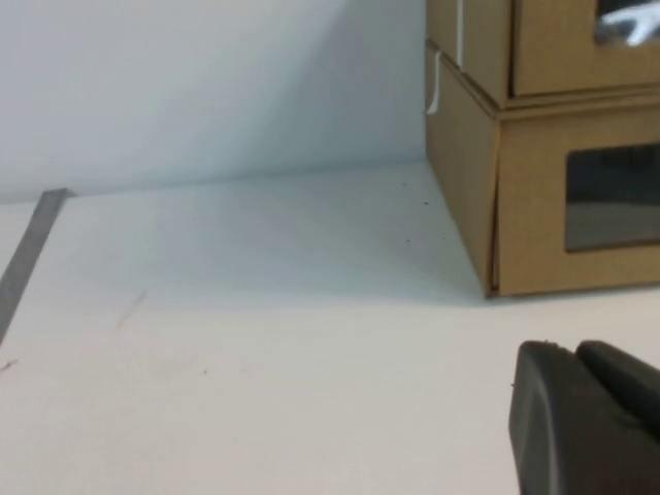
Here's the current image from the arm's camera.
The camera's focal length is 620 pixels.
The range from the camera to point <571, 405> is 9 centimetres.
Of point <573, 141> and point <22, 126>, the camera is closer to point <573, 141>.
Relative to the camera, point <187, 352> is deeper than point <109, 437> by 6 centimetres.
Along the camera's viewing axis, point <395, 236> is 53 centimetres out.
